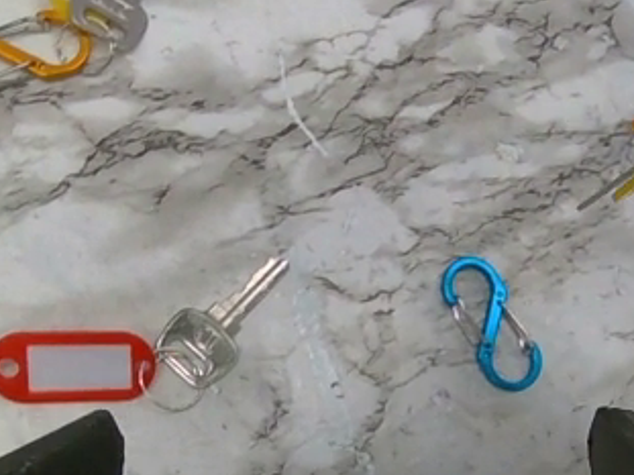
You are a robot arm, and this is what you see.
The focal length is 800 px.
Question: Making a two-panel strip of the blue carabiner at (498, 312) and the red tag at (35, 367) arranged as they are in the photo, which panel goes on the right, the red tag at (35, 367) or the blue carabiner?
A. the blue carabiner
B. the red tag
Answer: A

Question: If the silver key at (104, 7) were knocked straight sideways toward the farther of the photo's left and right edges, which edge would it head for, left or right?
A. left
B. right
Answer: B

Question: Which direction, right or left as seen in the image, should the silver key at (104, 7) be nudged to get it closer to the blue carabiner?
A. left
B. right
Answer: B

Question: In a top-to-bottom list of what's in the photo, would the blue carabiner be placed ahead of the silver key at (104, 7)?
A. no
B. yes
Answer: A

